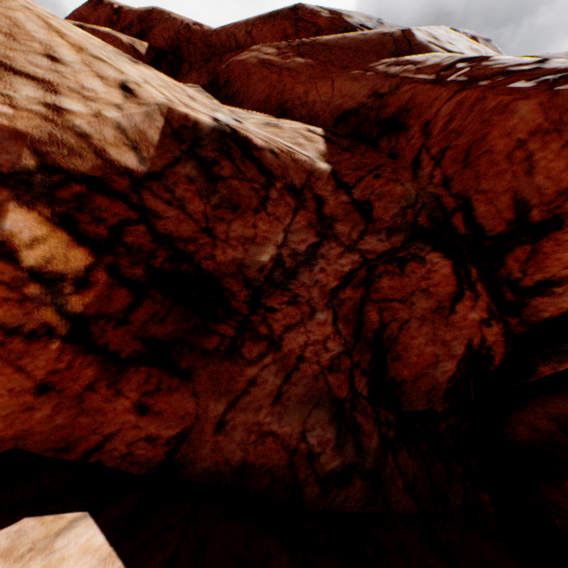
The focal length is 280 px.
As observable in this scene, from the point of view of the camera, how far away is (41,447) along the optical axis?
142 inches

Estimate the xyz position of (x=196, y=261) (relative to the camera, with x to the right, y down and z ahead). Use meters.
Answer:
(-1.36, -0.35, 4.40)

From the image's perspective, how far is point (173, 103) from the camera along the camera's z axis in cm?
453

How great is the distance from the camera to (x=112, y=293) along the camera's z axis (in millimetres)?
3785

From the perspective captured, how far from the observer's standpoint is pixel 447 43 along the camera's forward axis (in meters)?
9.45

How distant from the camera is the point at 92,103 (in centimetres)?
367

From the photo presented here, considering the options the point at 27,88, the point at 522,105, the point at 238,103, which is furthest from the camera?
the point at 238,103

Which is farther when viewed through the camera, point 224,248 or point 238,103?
point 238,103

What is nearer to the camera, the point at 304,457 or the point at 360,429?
the point at 304,457

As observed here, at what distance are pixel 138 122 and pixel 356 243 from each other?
3986 millimetres

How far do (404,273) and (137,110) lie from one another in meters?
5.18

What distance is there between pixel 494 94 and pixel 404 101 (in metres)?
2.10

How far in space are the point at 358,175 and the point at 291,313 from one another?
10.5ft

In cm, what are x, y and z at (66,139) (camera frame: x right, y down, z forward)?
(-252, -167, 329)

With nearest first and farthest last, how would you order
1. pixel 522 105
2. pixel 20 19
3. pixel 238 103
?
pixel 20 19 → pixel 522 105 → pixel 238 103

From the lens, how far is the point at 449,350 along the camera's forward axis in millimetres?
5363

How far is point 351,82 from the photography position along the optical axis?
7699 mm

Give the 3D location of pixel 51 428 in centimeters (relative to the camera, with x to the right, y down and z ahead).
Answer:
(-298, 185, 363)

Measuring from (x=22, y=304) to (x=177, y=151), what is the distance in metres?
2.87

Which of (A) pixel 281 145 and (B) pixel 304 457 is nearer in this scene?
(B) pixel 304 457

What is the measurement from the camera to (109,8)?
1483 cm

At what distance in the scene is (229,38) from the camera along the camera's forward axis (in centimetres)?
1333

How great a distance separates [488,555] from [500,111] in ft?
22.8
